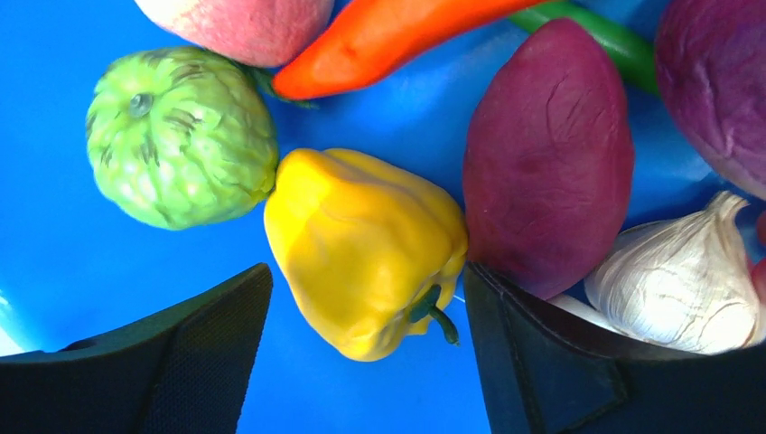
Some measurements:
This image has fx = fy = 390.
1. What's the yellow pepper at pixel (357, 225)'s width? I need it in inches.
2.8 inches
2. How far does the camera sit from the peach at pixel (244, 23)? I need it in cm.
12.5 centimetres
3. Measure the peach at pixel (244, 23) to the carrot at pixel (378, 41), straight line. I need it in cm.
4.6 centimetres
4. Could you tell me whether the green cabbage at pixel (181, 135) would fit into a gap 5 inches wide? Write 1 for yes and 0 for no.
1
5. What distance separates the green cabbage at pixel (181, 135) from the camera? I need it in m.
0.122 metres
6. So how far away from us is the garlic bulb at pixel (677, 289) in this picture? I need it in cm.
11.1 centimetres
